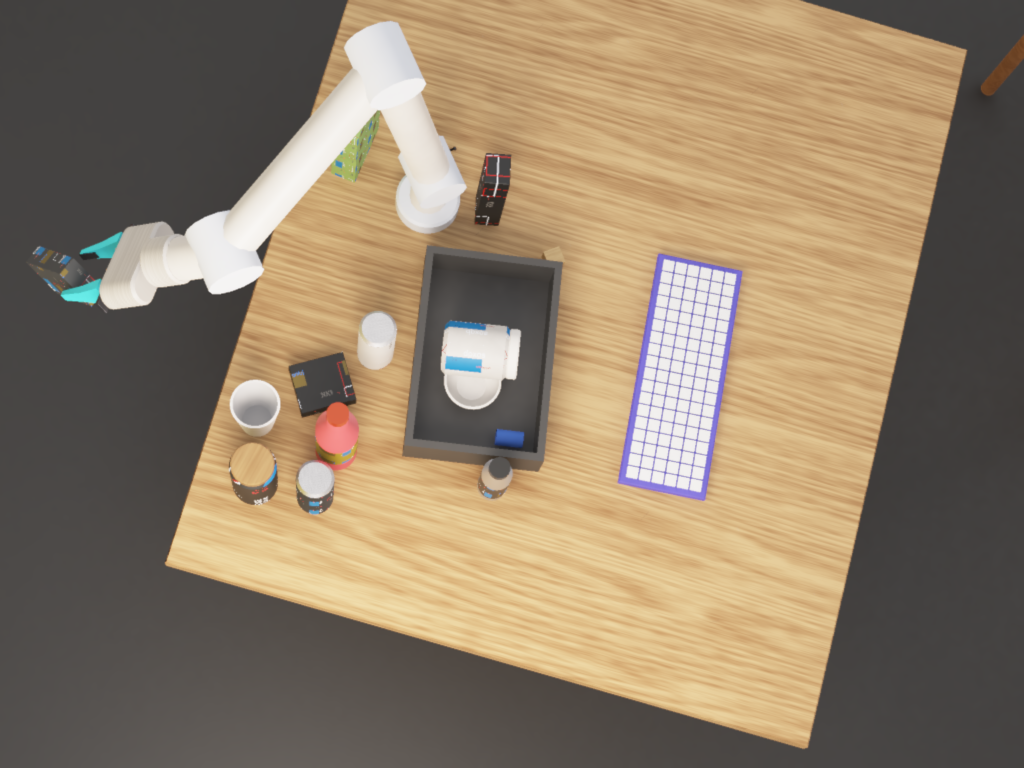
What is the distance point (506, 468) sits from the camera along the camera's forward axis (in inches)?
107.10

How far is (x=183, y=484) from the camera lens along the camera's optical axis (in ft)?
11.234

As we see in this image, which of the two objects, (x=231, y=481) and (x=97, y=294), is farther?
(x=231, y=481)

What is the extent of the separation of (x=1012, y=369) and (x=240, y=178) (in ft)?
4.804

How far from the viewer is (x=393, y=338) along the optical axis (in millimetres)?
2752

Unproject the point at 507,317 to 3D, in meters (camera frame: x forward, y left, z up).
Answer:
(2.910, 0.007, 0.099)

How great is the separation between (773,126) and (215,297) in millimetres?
1081

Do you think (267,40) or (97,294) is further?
(267,40)

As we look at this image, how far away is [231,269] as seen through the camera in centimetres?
240.4

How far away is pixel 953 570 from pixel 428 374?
1173mm

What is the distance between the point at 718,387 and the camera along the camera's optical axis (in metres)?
2.903

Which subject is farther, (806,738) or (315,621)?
(315,621)

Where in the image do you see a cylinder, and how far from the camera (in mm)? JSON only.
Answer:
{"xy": [509, 438], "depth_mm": 2841}

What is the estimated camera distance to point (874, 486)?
11.631ft

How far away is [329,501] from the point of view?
2.764 metres

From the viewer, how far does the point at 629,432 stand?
113.11 inches

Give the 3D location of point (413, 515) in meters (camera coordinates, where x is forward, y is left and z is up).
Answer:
(2.826, 0.142, -0.190)

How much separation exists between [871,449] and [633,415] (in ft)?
1.189

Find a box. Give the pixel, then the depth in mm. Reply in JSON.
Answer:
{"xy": [59, 270], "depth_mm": 2533}
